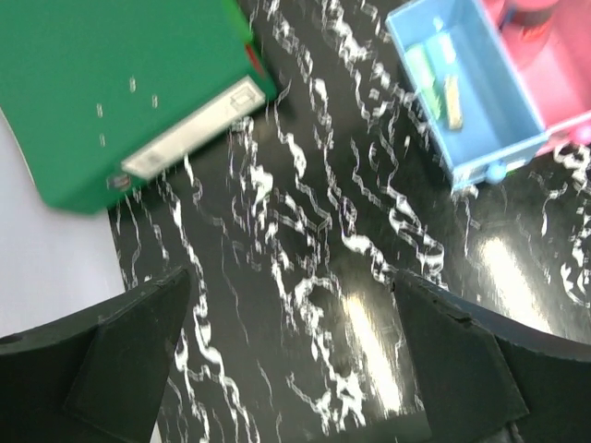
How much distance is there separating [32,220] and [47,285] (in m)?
0.085

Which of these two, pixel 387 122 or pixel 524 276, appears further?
pixel 387 122

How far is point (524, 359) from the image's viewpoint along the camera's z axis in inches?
2.62

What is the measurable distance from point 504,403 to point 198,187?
441mm

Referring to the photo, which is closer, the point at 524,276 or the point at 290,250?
the point at 524,276

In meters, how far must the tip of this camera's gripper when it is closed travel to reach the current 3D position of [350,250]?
0.253

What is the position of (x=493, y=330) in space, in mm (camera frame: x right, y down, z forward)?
(45, 24, 82)

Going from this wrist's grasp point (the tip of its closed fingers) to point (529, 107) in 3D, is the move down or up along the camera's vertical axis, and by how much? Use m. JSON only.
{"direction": "up", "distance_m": 0.114}

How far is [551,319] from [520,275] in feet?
0.152

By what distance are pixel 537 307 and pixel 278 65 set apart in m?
0.392

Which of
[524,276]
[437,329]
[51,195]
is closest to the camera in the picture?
[437,329]

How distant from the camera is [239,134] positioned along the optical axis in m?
0.459

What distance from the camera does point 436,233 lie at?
1.207 feet

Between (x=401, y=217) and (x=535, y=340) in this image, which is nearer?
(x=535, y=340)

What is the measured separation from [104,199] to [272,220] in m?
0.239

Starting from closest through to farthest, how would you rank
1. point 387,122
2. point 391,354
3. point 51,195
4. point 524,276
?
point 524,276 < point 391,354 < point 387,122 < point 51,195

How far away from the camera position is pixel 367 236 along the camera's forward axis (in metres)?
0.391

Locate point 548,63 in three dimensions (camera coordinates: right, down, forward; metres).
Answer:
(0.246, -0.159, 0.349)

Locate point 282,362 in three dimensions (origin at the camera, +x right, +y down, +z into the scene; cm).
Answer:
(-1.7, 15.5, 40.5)

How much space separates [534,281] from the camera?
335 millimetres

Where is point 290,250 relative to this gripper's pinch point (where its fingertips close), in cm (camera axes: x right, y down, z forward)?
(-0.6, 1.0, 26.8)

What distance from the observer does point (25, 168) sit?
45.8 cm

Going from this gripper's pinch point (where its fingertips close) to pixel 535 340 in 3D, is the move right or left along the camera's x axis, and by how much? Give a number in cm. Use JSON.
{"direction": "right", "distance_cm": 5.2}

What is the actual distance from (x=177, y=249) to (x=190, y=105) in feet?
0.605

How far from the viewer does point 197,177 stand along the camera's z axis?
1.551 ft

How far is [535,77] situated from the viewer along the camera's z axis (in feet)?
1.154

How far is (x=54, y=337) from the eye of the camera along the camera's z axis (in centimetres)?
7.0
